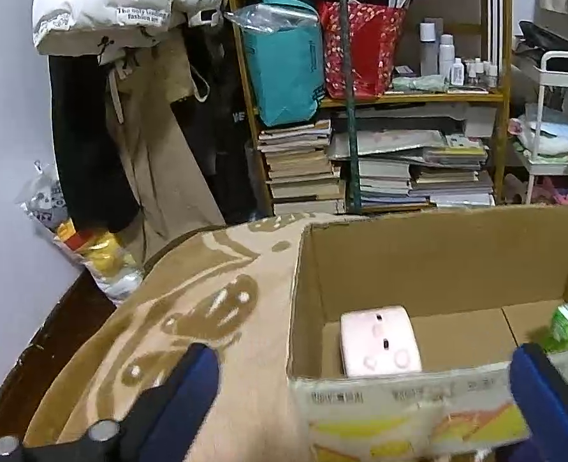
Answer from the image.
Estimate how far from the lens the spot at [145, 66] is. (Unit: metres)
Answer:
0.894 m or so.
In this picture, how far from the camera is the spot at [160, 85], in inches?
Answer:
It's roughly 37.2 in from the lens.
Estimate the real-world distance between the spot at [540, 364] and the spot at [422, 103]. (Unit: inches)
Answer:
They're about 40.7 in apart.
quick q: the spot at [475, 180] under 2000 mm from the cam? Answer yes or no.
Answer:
yes
